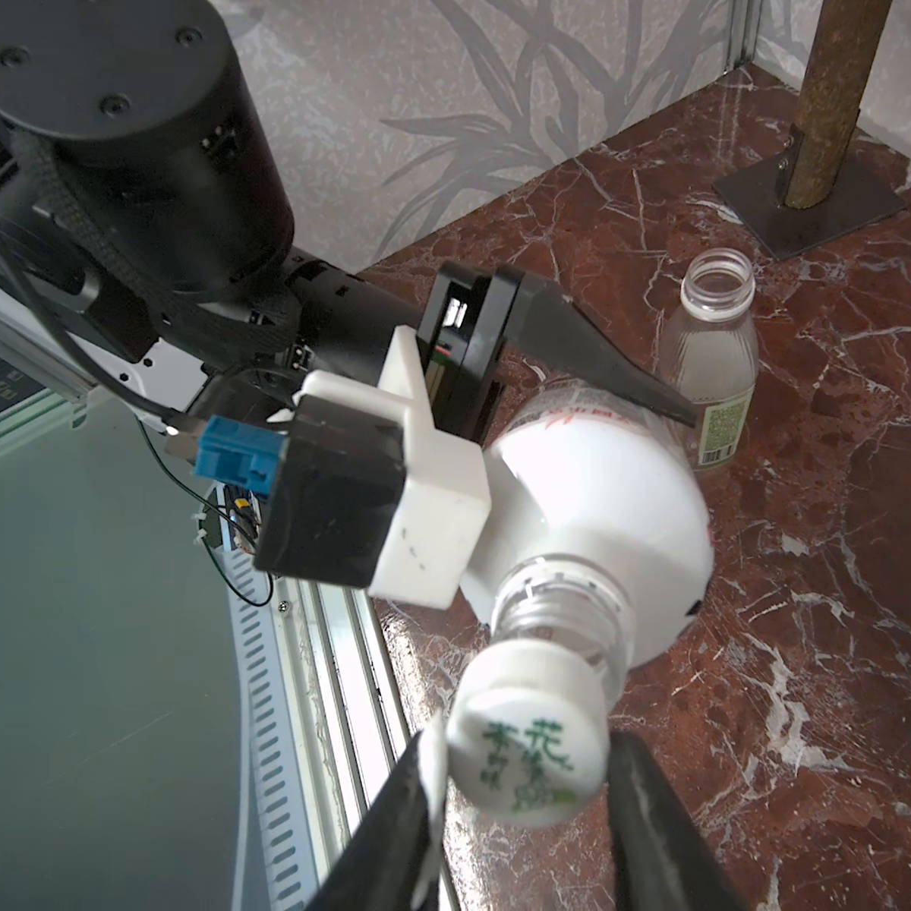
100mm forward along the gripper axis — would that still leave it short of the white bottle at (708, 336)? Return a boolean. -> True
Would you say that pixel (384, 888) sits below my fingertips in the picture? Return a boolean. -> True
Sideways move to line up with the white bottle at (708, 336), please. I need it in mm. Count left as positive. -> -110
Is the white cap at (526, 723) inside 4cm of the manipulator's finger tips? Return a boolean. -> True
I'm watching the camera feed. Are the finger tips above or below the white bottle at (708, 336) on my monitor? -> Below
